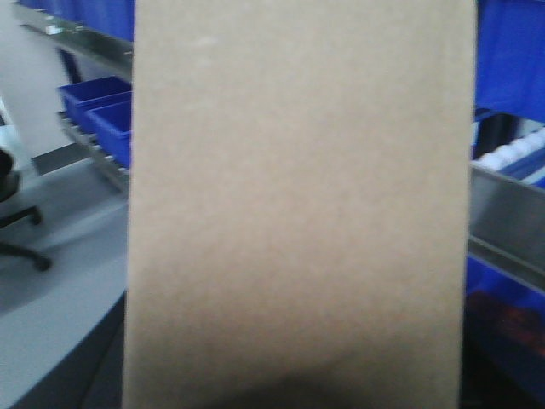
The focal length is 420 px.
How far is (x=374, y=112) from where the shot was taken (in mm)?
72

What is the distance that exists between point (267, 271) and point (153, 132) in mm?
32

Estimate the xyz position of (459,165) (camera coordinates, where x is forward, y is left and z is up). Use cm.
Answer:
(7.5, -3.3, 0.4)

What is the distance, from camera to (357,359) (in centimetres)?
7.3

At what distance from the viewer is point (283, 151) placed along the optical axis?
0.239ft

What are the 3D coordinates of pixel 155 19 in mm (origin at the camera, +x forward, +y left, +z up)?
(76, 21, 31)

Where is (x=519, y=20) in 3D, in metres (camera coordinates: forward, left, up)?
(0.562, -0.327, 0.227)

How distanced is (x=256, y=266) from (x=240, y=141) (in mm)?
22

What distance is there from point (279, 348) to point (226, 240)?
0.069 feet

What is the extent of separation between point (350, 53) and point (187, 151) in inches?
1.29

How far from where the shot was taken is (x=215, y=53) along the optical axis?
74mm

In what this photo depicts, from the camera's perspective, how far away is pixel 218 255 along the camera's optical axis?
0.075m

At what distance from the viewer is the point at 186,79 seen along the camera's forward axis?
0.244 ft

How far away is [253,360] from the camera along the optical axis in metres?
0.074

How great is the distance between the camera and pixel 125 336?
0.249ft

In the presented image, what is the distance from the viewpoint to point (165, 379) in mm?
72

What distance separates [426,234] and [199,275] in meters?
0.041

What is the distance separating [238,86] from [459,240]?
48 mm
